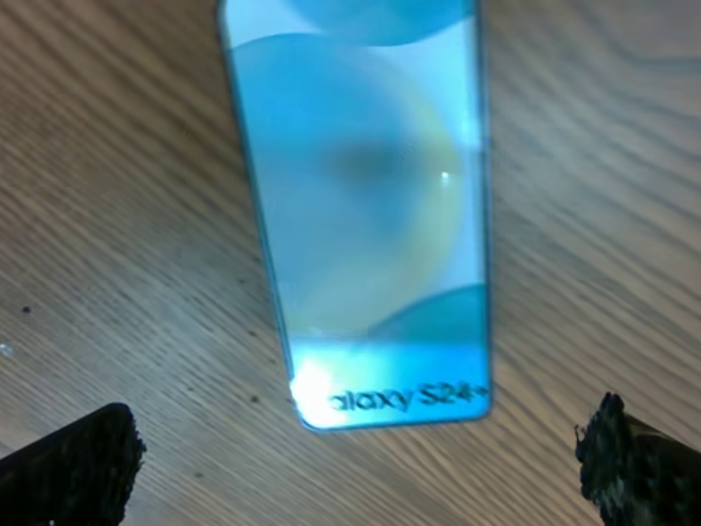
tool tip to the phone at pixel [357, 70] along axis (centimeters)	8.0
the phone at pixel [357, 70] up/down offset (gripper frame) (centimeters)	up 6.2
